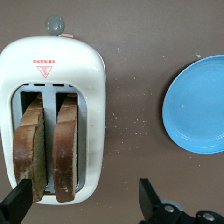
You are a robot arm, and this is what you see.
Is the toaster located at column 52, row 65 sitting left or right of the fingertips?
Left.
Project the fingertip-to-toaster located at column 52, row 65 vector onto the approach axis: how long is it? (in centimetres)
4 centimeters.
